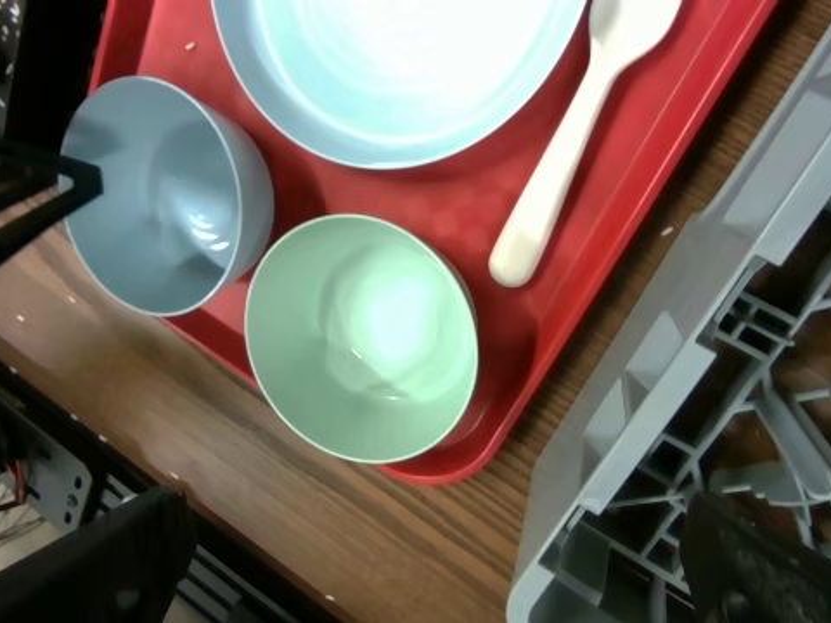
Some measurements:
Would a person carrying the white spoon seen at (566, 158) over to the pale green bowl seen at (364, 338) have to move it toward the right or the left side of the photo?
Left

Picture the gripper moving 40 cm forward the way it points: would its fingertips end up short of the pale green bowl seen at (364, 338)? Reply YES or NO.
NO

